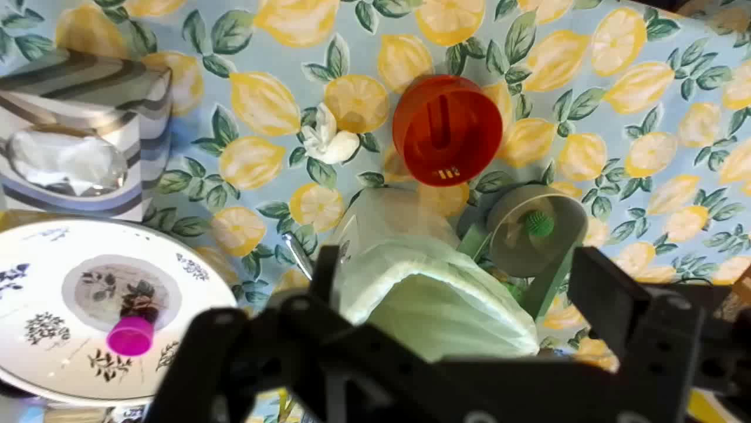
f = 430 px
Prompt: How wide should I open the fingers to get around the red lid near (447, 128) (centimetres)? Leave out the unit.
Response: 12.2

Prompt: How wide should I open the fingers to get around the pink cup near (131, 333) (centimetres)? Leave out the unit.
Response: 5.7

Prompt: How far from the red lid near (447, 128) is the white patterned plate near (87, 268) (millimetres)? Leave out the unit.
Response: 511

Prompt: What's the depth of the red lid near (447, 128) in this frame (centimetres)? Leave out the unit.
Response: 54.6

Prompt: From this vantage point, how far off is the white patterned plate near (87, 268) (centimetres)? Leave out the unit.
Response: 57.6

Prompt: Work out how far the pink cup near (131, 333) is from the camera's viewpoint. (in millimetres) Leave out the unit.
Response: 609

